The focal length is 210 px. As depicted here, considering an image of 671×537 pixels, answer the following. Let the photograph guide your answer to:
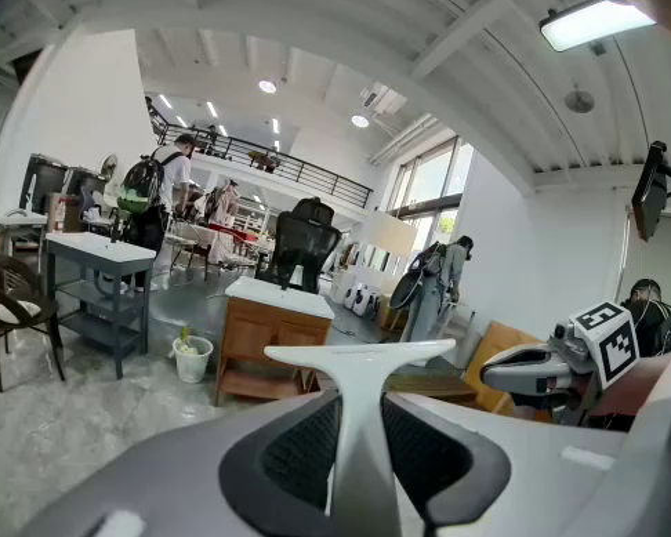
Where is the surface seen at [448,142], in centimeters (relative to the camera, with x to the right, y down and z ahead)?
(282.6, -337.7, 466.2)

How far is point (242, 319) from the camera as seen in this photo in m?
1.080

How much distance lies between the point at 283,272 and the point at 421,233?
3983mm

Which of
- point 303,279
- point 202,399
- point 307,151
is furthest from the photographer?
point 307,151

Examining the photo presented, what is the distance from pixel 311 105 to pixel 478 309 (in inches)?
299.75

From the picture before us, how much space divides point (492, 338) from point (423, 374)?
3.110 ft

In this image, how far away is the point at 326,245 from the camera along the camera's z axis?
1.739 metres

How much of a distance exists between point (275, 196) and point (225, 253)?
4794 millimetres

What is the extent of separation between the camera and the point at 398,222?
13.297 ft

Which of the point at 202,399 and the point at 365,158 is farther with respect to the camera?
the point at 365,158

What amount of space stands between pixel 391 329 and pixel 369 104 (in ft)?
17.684

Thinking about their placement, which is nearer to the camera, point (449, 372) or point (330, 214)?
point (330, 214)

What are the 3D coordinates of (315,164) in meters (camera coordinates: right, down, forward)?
(-0.726, -3.579, 6.984)

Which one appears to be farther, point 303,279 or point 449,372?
point 449,372

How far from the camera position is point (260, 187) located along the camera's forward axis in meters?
6.242

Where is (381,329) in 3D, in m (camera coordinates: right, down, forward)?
(0.697, 0.921, 3.021)

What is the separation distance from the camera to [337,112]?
6.195 metres

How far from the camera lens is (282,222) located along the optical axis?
156.7 centimetres

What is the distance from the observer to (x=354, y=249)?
671.6 centimetres

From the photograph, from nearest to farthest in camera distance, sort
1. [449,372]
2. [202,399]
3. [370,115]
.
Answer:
[202,399]
[449,372]
[370,115]

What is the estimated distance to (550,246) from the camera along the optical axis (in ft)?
5.356

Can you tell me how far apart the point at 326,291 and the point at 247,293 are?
11.925ft

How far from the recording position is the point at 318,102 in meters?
6.202
